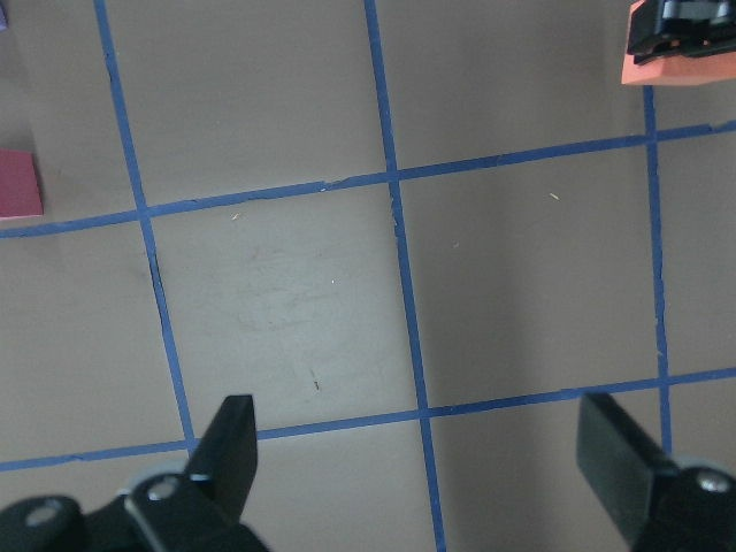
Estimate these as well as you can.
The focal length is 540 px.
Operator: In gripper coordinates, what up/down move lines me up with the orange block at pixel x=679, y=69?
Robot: up by 13.1cm
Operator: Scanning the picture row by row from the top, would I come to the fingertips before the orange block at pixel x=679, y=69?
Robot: no
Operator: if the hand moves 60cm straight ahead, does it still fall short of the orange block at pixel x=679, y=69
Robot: no
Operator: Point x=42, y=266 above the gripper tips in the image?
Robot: yes
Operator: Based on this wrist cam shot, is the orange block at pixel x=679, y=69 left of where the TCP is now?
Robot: no
